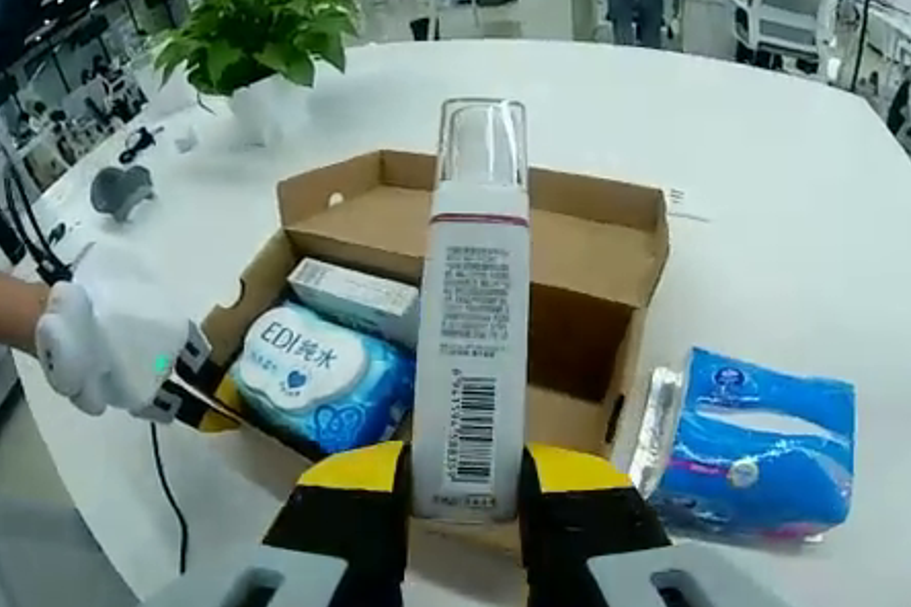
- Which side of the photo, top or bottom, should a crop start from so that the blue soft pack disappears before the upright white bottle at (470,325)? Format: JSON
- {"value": "bottom"}
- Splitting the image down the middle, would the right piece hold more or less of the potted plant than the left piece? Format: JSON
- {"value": "less"}
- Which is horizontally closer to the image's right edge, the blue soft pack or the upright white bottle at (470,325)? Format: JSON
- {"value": "the blue soft pack"}
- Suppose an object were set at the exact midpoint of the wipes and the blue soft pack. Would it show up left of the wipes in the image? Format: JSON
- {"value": "no"}
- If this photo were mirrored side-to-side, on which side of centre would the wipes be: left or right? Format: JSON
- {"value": "right"}
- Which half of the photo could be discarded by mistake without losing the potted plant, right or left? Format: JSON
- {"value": "right"}
